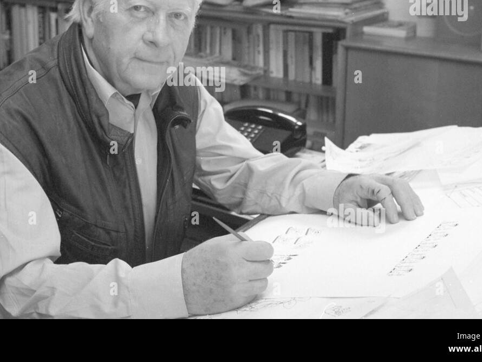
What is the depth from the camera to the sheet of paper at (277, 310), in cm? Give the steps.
Edge pixels: (191, 317), (365, 316)
True size parallel to the image plane ~ 23.5 cm
Apparent size = sqrt((365 - 191)**2 + (317 - 316)**2) = 174 px
Focal length ~ 700 px
Depth = focal length * true size / apparent size = 700 * 23.5 / 174 = 94.5 cm
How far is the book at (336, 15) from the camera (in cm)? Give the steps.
Edge pixels: (284, 14), (388, 14)
True size parallel to the image plane ~ 40.5 cm
Apparent size = 388 - 284 = 104 px
Depth = focal length * true size / apparent size = 700 * 40.5 / 104 = 272.6 cm
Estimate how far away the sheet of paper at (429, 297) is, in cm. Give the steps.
Edge pixels: (365, 316), (477, 316)
True size parallel to the image plane ~ 14.3 cm
Apparent size = 477 - 365 = 112 px
Depth = focal length * true size / apparent size = 700 * 14.3 / 112 = 89.4 cm
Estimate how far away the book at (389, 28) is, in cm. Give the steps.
Edge pixels: (362, 28), (416, 30)
True size parallel to the image plane ~ 20.5 cm
Apparent size = sqrt((416 - 362)**2 + (30 - 28)**2) = 54 px
Depth = focal length * true size / apparent size = 700 * 20.5 / 54 = 265.7 cm
